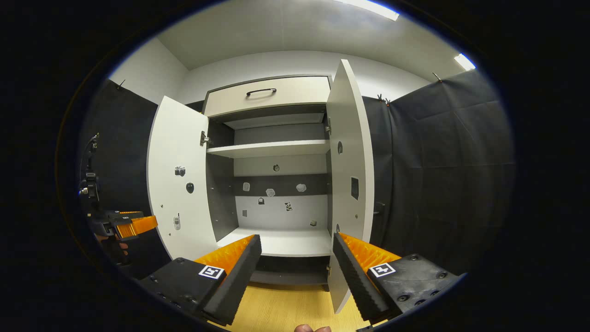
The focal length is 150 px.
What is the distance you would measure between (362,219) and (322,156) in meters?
0.54

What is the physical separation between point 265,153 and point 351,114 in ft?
1.47

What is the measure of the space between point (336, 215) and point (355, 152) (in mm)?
243

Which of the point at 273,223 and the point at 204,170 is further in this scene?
the point at 273,223

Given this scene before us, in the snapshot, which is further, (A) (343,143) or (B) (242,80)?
(B) (242,80)

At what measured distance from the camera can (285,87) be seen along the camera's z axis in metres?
0.44

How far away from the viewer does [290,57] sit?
100.0cm

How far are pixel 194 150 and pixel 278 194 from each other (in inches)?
17.85

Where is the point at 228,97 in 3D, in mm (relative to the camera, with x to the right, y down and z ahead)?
(-251, -308, 450)

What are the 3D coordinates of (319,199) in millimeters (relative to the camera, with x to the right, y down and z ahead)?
(116, 168, 712)

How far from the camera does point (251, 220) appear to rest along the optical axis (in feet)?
2.35

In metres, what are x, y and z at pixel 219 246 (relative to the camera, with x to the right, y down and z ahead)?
(-0.314, 0.355, 0.470)

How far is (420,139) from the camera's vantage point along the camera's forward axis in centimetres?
66.0

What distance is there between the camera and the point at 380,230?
2.890ft

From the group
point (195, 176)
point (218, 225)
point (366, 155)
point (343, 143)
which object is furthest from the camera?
point (218, 225)

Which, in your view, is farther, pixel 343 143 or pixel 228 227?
pixel 228 227

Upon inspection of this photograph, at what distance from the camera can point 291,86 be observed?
0.44 metres

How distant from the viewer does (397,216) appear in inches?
31.85

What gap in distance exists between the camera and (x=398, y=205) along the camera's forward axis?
2.668 ft

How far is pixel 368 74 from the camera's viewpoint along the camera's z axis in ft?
3.22

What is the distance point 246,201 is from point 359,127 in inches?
26.69

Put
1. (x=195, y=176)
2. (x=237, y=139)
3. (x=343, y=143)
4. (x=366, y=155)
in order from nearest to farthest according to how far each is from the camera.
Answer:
(x=366, y=155) → (x=343, y=143) → (x=195, y=176) → (x=237, y=139)

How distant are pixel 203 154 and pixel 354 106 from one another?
1.621 ft
